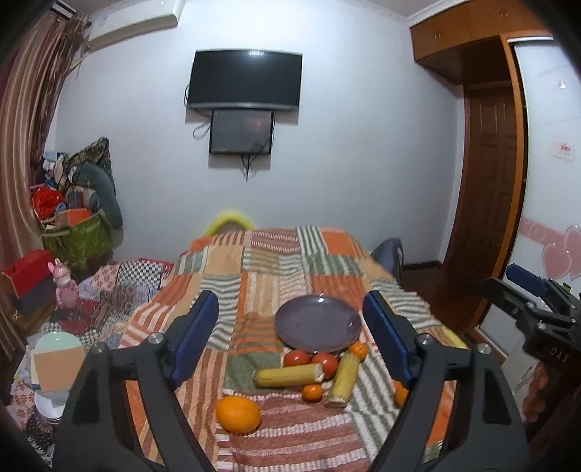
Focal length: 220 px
Depth to the spot at (212, 172), please. In m, please.

1.37 m.

Range to the spot at (331, 271), in m?

0.70 m.

How far does the spot at (229, 53) lie from the point of view of this shot, in m?

1.06 m.

How far does the spot at (170, 243) lie from the point of view of this shot, in m?

1.45 m.

The spot at (337, 52) closer than the spot at (237, 243)? Return a boolean.

False

How far away does the spot at (430, 170) sit from the point where this was shot, in m?

1.70 m.

